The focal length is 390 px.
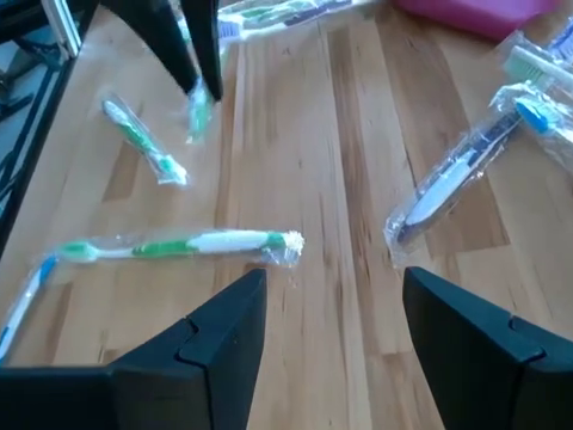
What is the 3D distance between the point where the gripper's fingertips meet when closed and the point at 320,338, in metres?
0.119

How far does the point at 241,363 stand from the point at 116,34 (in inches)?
20.28

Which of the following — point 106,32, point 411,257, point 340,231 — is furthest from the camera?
point 106,32

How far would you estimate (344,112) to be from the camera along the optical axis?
0.290 m

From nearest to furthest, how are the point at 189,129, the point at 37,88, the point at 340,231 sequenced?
1. the point at 340,231
2. the point at 189,129
3. the point at 37,88

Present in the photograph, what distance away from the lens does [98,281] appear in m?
0.295

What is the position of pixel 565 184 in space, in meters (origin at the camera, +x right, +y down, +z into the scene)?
(0.155, -0.017, 0.207)

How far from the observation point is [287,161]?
0.939ft

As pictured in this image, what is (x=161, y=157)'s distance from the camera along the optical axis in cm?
32.7

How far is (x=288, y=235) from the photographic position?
25.3cm

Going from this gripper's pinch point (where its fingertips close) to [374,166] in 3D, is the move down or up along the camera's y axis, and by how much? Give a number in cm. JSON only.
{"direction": "up", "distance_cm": 5.1}

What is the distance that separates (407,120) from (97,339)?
0.263 meters

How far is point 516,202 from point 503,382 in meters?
0.181

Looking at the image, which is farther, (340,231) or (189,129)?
(189,129)

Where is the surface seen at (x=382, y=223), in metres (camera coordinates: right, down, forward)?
(0.059, 0.005, 0.235)

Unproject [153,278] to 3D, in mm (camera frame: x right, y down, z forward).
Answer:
(-94, 45, 278)

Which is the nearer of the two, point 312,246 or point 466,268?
point 466,268

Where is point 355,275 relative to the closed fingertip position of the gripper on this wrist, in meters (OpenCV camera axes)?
(0.025, 0.017, 0.117)

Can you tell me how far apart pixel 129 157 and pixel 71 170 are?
0.069 metres

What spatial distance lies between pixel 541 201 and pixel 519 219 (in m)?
0.016

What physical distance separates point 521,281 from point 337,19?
0.886ft

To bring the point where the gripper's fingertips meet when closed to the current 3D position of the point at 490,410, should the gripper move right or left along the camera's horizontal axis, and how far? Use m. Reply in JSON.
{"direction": "right", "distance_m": 0.019}

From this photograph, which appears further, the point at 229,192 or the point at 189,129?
the point at 189,129

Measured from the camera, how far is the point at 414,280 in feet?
0.314

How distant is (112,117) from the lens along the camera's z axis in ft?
1.259

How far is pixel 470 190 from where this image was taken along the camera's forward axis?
0.225 metres

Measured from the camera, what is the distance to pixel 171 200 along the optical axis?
31.0 centimetres
